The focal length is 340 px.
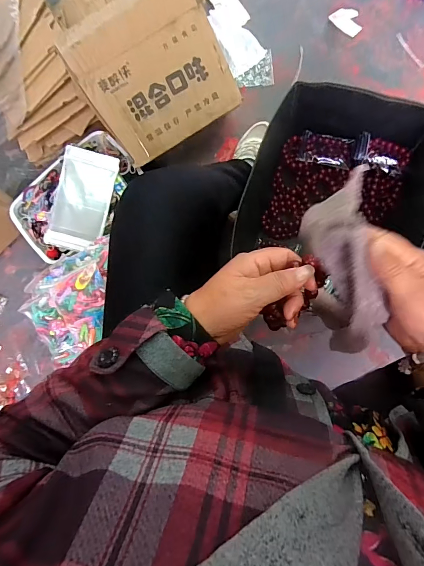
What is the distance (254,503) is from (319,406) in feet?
0.45

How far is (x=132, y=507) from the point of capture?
7.25 inches

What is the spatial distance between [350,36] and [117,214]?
2.751 ft

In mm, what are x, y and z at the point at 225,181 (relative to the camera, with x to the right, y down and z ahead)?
(22, -170, 573)

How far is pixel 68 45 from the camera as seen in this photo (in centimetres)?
62.1

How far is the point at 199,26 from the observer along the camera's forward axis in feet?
2.19

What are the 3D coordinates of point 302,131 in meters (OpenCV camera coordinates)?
(0.209, -0.352, 0.792)

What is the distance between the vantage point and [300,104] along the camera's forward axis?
2.447ft

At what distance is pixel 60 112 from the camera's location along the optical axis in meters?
0.82

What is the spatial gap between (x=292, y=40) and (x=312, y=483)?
1.02 metres

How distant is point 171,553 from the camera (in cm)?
15.8

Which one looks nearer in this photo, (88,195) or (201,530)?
(201,530)

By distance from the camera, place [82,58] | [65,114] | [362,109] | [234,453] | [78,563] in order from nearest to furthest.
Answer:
[78,563] < [234,453] < [82,58] < [362,109] < [65,114]

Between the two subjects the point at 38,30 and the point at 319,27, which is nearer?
the point at 38,30

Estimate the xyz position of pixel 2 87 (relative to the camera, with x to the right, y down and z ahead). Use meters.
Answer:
(-0.519, -0.483, 0.843)

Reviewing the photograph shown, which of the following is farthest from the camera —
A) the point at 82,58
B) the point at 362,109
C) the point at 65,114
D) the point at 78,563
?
the point at 65,114

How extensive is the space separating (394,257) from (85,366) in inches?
10.62

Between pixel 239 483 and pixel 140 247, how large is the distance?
30.1 centimetres

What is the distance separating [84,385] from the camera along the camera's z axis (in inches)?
11.09

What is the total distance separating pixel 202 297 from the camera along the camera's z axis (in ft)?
0.94

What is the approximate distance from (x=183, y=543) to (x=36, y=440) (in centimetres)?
16.8

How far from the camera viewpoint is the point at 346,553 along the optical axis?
0.16m

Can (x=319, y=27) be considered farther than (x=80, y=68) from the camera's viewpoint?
Yes
